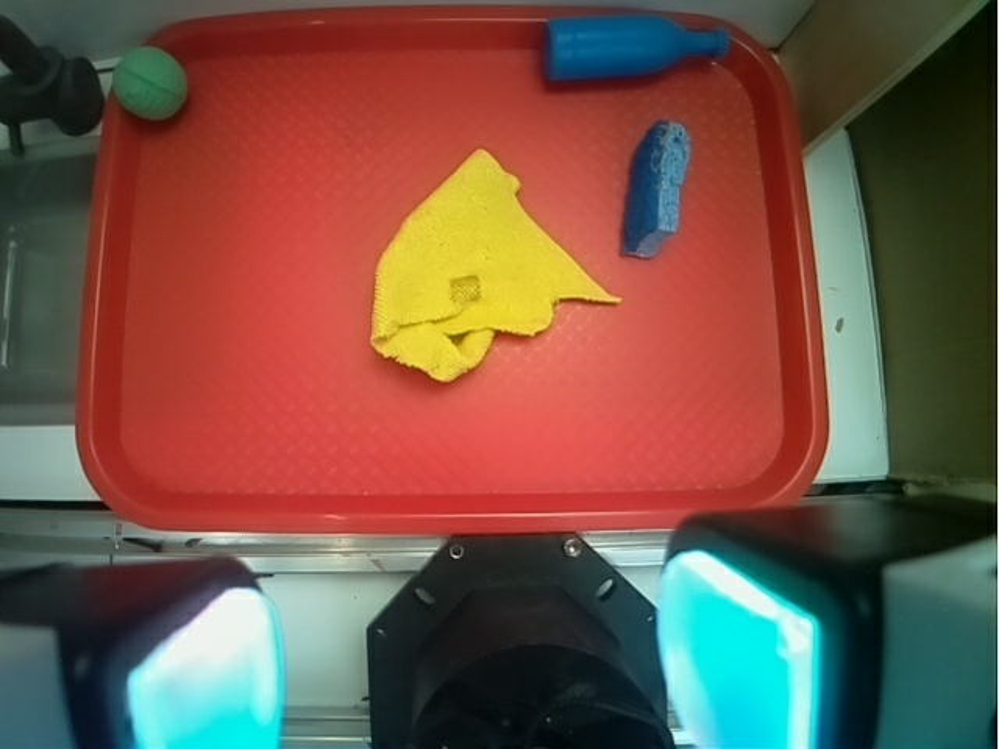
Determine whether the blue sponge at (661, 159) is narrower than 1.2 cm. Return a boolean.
False

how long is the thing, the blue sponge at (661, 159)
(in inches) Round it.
About 3 in.

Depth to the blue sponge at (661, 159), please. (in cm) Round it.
About 27 cm.

